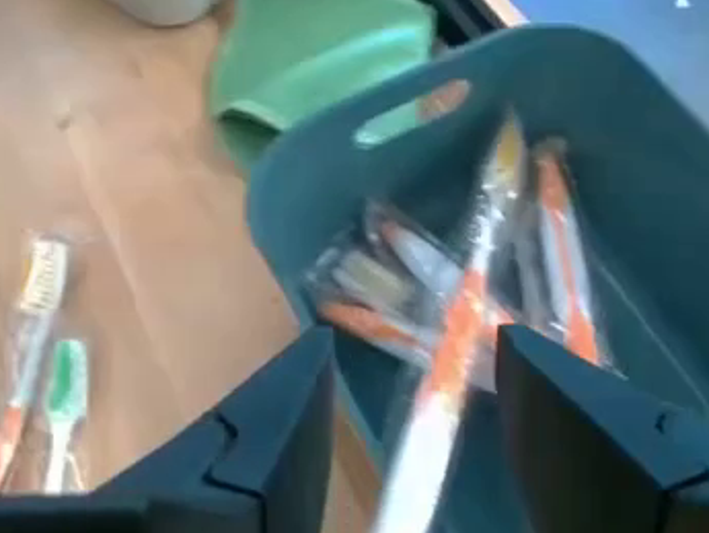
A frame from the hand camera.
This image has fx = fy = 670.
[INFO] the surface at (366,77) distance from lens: 29 cm
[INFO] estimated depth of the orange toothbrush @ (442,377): 20 cm
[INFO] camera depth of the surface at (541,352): 9 cm
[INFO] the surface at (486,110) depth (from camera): 25 cm
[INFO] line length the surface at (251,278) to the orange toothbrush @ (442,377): 10 cm
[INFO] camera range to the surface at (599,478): 7 cm
